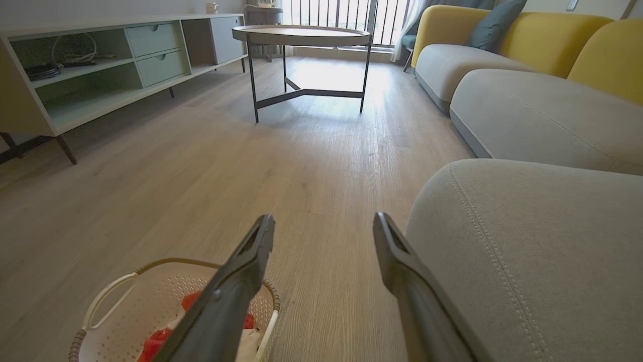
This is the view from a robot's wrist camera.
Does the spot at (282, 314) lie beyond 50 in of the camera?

no

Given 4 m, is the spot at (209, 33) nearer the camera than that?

yes

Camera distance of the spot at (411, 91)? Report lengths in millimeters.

2170 mm

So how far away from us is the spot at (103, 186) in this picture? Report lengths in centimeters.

95 cm

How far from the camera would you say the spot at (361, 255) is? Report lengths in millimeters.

708 mm

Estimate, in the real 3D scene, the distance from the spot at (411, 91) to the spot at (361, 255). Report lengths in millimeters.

1887 mm

